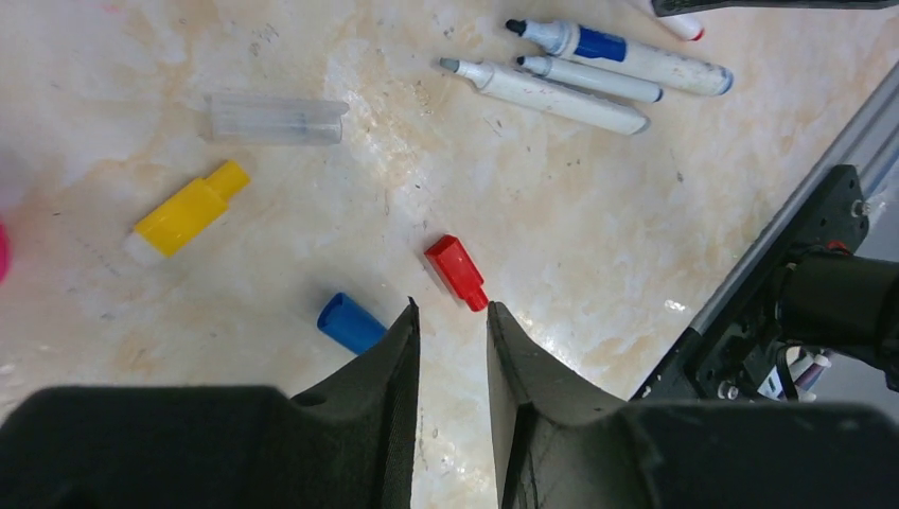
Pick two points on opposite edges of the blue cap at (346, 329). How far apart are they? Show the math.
Physical size: about 1.5 cm
Edge pixels: (337, 341), (364, 308)
Size in pixels = sqrt((364 - 337)^2 + (341 - 308)^2) = 43 px
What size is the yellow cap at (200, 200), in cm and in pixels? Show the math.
Physical size: about 3.4 cm
Edge pixels: (149, 243), (240, 168)
Size in pixels = sqrt((240 - 149)^2 + (243 - 168)^2) = 118 px
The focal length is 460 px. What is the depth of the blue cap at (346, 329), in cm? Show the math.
Distance from the camera = focal length * physical size / size in pixels = 460 * 1.5 / 43 = 16.0 cm
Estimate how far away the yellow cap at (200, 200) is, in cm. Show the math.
Distance from the camera = focal length * physical size / size in pixels = 460 * 3.4 / 118 = 13.3 cm
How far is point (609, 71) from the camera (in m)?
0.207
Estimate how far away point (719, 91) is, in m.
0.239
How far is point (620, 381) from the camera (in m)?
0.264
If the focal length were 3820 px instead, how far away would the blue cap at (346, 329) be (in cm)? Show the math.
Distance from the camera = focal length * physical size / size in pixels = 3820 * 1.5 / 43 = 133.3 cm
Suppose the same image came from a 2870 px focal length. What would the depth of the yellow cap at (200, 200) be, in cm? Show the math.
Distance from the camera = focal length * physical size / size in pixels = 2870 * 3.4 / 118 = 82.7 cm
